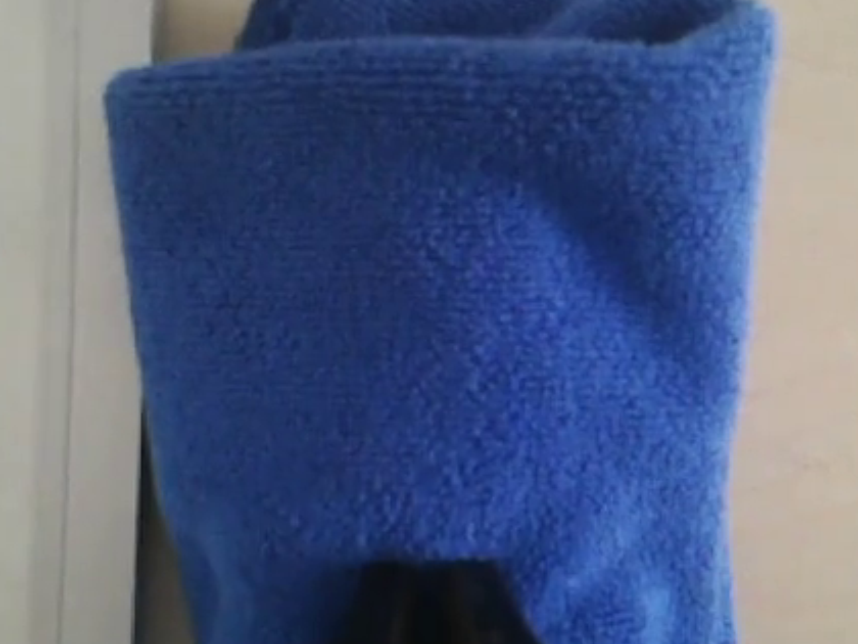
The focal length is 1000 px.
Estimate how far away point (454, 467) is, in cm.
11.1
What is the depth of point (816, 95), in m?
0.156
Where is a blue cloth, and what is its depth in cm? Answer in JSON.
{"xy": [438, 227], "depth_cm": 10.7}
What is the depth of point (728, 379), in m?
0.119
